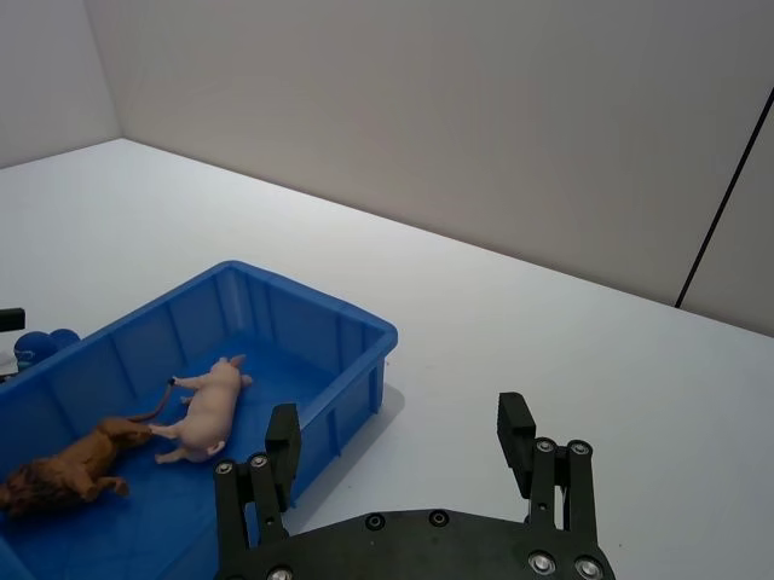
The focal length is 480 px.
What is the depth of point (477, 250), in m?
0.57
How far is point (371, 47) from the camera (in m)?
0.54
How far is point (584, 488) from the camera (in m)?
0.14
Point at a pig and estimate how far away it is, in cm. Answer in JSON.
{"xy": [202, 431], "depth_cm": 31.6}
